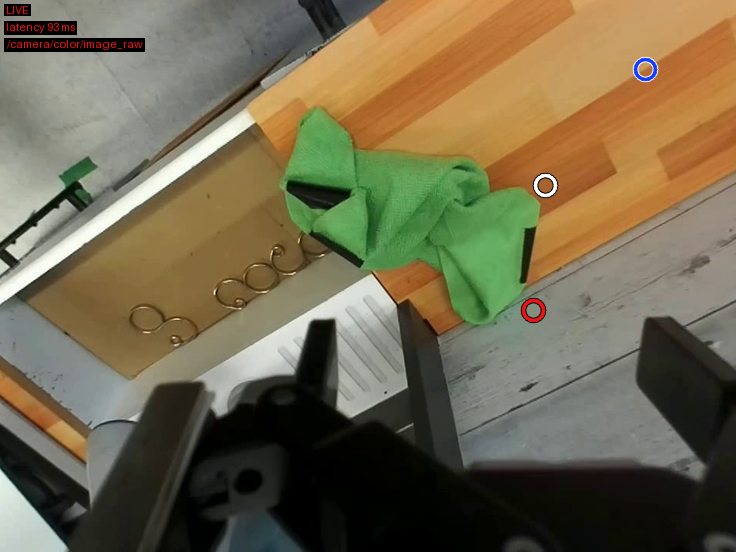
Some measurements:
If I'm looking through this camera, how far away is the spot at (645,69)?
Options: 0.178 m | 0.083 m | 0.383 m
0.383 m
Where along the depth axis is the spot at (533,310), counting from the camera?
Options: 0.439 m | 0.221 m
0.439 m
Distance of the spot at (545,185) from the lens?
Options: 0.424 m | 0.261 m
0.424 m
